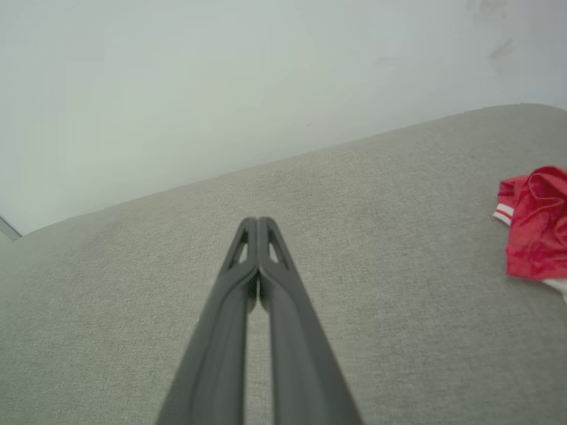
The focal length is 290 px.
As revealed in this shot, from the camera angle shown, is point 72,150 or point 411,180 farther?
point 72,150

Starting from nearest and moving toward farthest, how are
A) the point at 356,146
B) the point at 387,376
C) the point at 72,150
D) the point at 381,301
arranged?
the point at 387,376 → the point at 381,301 → the point at 356,146 → the point at 72,150

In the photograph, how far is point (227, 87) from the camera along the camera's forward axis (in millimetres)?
591

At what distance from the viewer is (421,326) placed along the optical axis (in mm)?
218

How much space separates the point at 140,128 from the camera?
0.650 metres

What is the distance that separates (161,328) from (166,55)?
1.749 feet

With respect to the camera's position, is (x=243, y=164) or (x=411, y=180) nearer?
(x=411, y=180)

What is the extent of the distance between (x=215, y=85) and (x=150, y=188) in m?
0.339

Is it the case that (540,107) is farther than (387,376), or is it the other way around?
(540,107)

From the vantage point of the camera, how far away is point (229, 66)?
1.860 ft

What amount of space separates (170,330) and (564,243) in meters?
0.319

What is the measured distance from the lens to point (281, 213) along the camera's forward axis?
0.356 meters

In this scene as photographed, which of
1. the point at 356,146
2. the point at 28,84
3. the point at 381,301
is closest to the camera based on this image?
the point at 381,301

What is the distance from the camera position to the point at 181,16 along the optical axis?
516mm

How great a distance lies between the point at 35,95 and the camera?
606mm

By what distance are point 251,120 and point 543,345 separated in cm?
57.7

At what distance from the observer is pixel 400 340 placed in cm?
21.4

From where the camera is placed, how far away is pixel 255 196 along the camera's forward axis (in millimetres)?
409

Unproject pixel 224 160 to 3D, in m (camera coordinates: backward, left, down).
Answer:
(-0.691, 0.145, -0.127)

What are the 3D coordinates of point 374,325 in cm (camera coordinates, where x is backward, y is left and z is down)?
(-22.6, -6.8, 8.6)

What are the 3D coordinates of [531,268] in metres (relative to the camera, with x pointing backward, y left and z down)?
(-0.210, -0.171, 0.039)

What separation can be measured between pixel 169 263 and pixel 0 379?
0.226 metres

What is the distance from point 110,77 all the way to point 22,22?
0.671 feet
